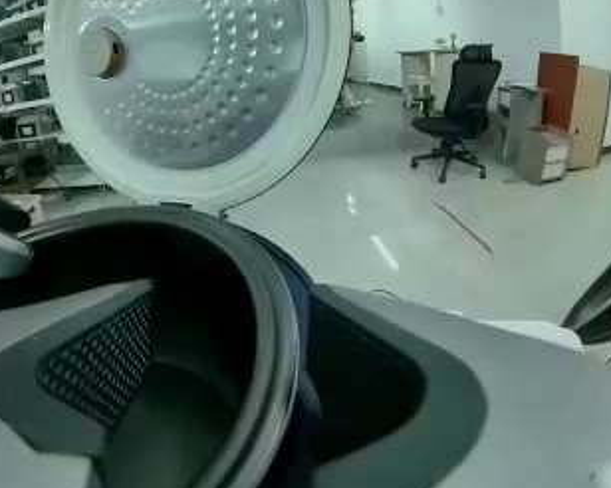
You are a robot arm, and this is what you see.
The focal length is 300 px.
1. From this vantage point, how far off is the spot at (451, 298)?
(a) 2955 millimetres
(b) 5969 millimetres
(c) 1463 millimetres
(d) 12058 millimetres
(c)
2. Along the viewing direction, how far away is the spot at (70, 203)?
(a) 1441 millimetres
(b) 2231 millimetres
(b)
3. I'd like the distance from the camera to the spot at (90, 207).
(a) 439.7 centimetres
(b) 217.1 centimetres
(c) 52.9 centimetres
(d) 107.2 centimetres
(b)
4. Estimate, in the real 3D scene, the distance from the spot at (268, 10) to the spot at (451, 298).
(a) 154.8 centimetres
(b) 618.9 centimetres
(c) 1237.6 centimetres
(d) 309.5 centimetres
(a)
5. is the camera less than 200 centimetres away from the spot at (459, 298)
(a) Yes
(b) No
(a)
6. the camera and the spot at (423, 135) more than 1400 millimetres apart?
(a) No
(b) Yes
(b)
